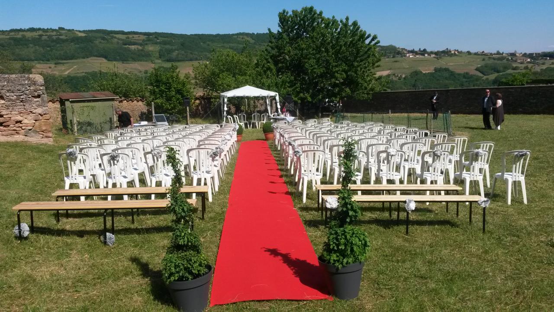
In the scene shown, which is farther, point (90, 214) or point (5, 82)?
point (5, 82)

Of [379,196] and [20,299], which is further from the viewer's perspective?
[379,196]

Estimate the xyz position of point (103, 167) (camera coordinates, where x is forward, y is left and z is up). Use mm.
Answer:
(7887, 3064, -210)

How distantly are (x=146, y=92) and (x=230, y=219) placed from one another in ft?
90.5

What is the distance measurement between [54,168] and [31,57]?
77.2 metres

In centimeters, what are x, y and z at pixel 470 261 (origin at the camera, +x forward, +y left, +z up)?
(493, -214, -116)

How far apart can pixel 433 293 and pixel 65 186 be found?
250 inches

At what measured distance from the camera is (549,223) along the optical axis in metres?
6.22

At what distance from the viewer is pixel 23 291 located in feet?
14.5

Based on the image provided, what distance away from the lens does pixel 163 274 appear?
3.80 meters

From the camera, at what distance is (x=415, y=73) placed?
7025 centimetres

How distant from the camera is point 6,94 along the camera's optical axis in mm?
13602

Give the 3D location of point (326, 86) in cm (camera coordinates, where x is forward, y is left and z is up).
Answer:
(2945, -327, 461)

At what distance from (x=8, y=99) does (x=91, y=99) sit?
6.09 meters

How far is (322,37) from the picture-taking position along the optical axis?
29391mm

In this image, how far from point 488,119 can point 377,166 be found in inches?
462

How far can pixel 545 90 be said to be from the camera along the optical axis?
2423 centimetres

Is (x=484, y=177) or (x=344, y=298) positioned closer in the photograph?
(x=344, y=298)

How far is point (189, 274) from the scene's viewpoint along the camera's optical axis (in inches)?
151

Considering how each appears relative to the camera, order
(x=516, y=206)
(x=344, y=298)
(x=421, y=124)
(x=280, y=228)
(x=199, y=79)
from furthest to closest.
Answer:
1. (x=199, y=79)
2. (x=421, y=124)
3. (x=516, y=206)
4. (x=280, y=228)
5. (x=344, y=298)

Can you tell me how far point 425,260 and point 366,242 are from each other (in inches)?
53.4

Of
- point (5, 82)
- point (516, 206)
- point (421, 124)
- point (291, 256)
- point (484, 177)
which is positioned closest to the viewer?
point (291, 256)

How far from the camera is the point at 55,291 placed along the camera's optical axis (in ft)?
14.4
